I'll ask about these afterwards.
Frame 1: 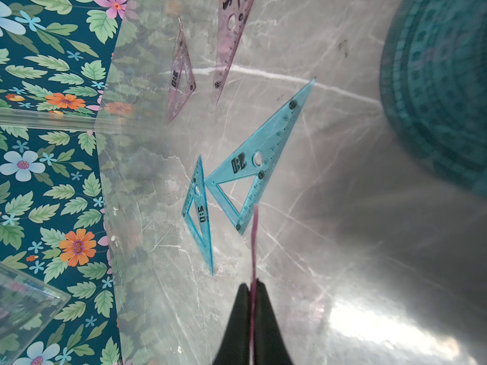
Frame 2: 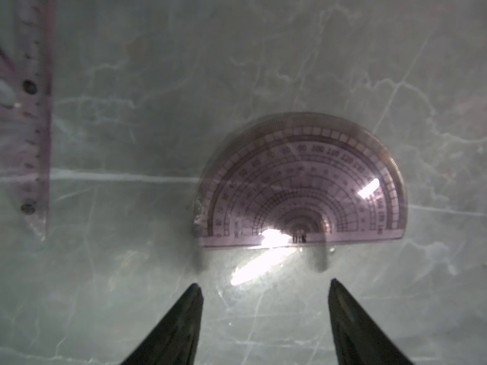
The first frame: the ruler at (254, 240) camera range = 157 mm
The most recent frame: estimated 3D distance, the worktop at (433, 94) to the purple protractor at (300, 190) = 62 mm
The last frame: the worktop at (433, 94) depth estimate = 72 mm
